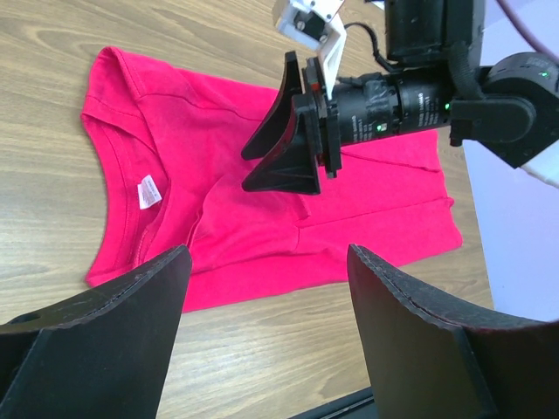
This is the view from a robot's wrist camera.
* **depth gap the point at (483, 52) vs the point at (403, 378):** 74.5 centimeters.
* **depth to the point at (431, 359):** 6.9 centimeters.
* **the point at (348, 233) camera range:** 49.7 centimeters.
* **camera-to-point at (534, 117) distance:** 23.8 centimeters.
* **depth to the point at (87, 334):** 7.3 centimeters.
* **the point at (203, 348) range from camera:** 34.2 centimeters.
